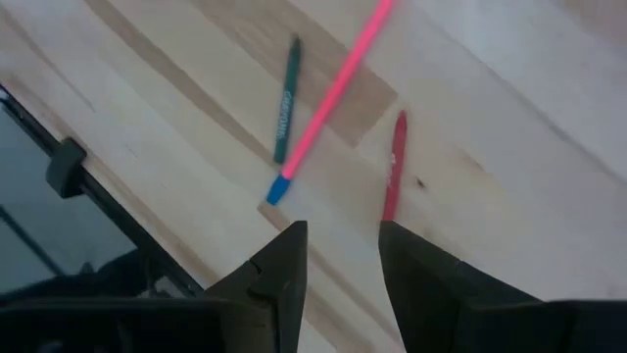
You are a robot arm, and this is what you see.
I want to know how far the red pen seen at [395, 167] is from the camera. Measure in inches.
8.4 in

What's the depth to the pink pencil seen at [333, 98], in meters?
0.214 m

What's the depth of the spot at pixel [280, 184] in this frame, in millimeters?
234 mm

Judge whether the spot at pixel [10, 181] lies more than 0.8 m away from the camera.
no

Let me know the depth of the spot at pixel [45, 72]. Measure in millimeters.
291 mm

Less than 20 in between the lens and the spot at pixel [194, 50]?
yes

